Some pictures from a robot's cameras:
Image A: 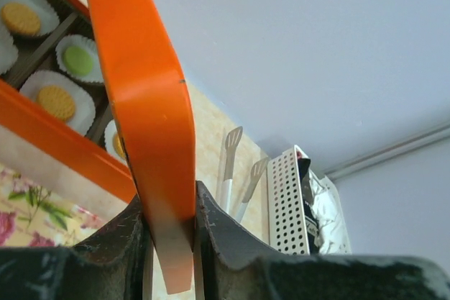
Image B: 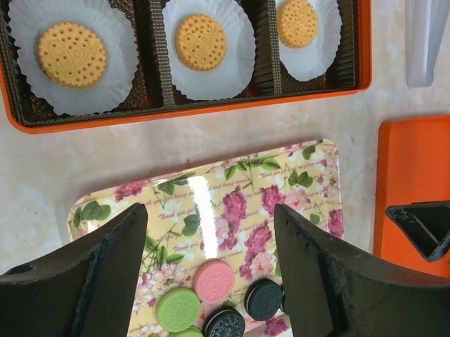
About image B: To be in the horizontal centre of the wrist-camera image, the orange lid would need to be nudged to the left.
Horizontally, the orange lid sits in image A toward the left.
